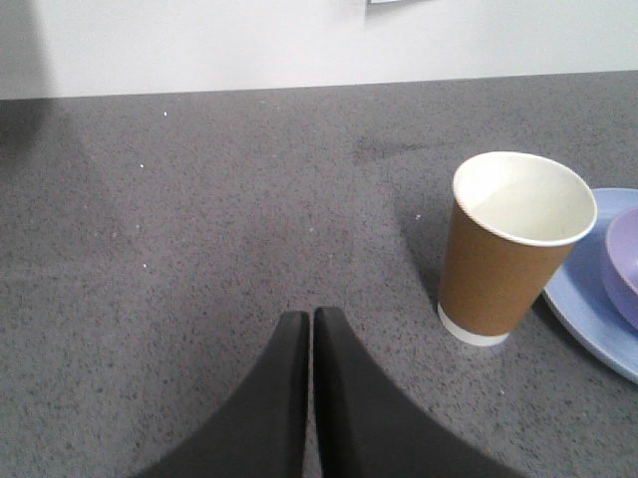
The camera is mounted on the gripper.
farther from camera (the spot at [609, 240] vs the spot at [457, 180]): spot at [609, 240]
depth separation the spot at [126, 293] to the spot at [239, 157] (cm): 14.1
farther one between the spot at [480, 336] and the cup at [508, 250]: spot at [480, 336]
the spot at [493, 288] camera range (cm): 32.7
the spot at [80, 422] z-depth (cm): 33.6
